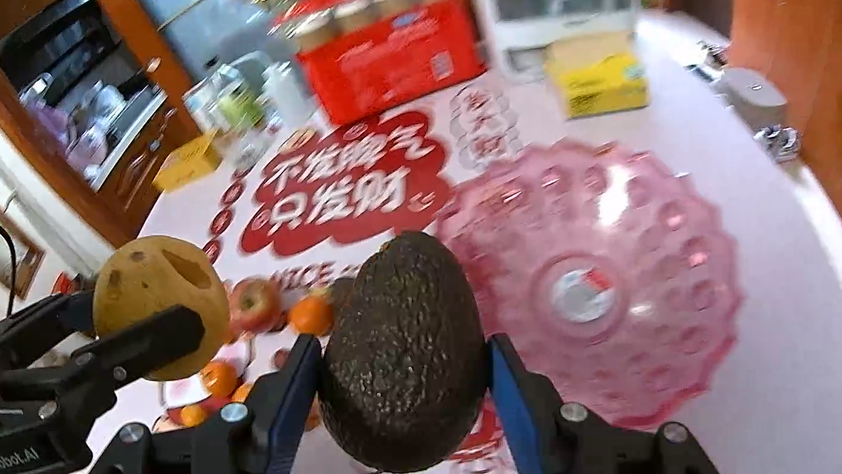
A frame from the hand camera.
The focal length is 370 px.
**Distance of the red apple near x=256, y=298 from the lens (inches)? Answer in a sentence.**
The red apple near x=256, y=298 has a depth from the camera of 14.4 in.

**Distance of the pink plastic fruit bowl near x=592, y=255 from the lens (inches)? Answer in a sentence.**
The pink plastic fruit bowl near x=592, y=255 has a depth from the camera of 12.5 in.

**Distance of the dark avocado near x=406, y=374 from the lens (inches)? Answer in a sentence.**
The dark avocado near x=406, y=374 has a depth from the camera of 3.8 in.

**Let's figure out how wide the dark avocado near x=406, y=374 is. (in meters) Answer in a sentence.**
Side to side, the width of the dark avocado near x=406, y=374 is about 0.051 m.

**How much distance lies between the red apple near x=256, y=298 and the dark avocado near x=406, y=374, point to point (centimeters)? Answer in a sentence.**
The segment joining the red apple near x=256, y=298 and the dark avocado near x=406, y=374 has a length of 31.0 cm.

